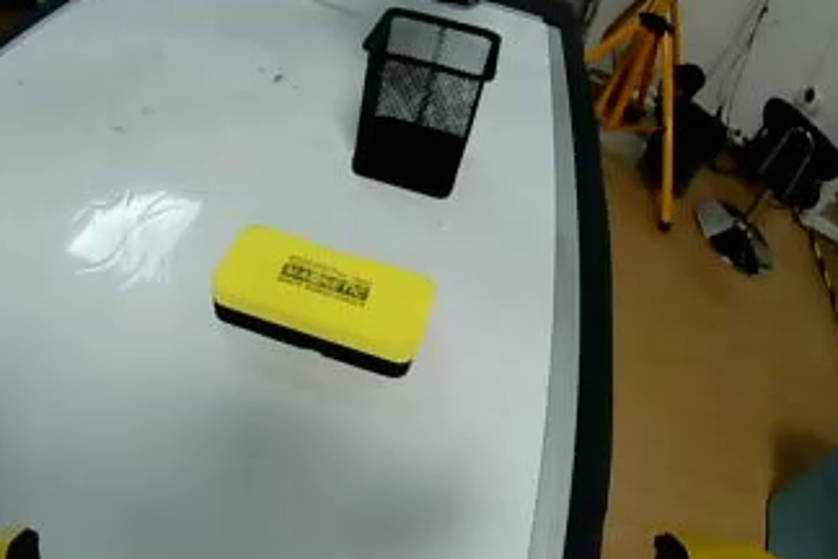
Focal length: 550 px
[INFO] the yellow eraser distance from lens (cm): 27.1
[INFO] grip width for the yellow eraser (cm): 5.2
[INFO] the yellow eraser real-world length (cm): 11.0
